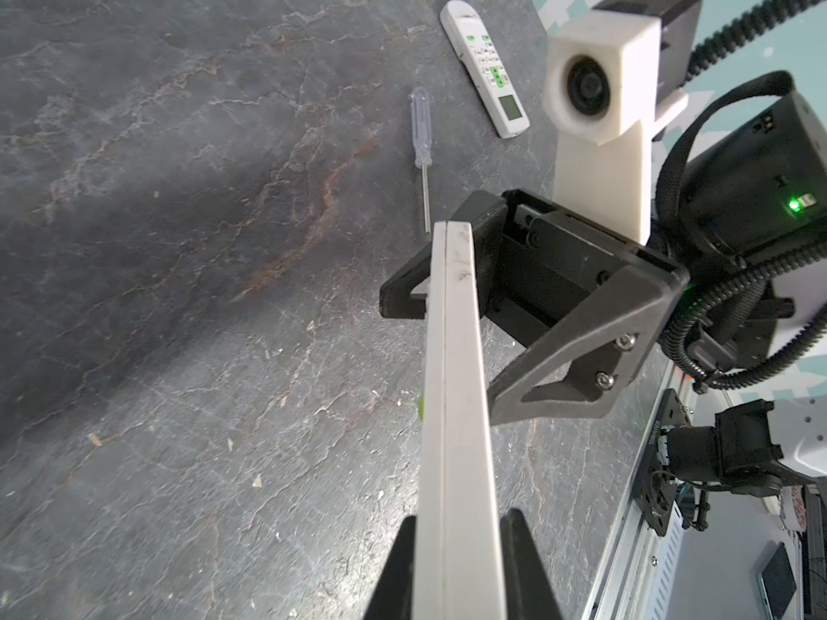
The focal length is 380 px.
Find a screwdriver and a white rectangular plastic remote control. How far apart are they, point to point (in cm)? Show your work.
Screwdriver: at (421, 98), depth ≈ 35.3 cm
White rectangular plastic remote control: at (466, 31), depth ≈ 41.1 cm
Difference in the image plane ≈ 11.1 cm
Depth difference = 41.1 − 35.3 = 5.8 cm
Straight-line distance = √(difference in the image plane² + depth difference²) = √(11.1² + 5.8²) = 12.5 cm
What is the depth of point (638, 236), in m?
0.169
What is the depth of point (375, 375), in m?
0.264
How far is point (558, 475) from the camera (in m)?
0.364
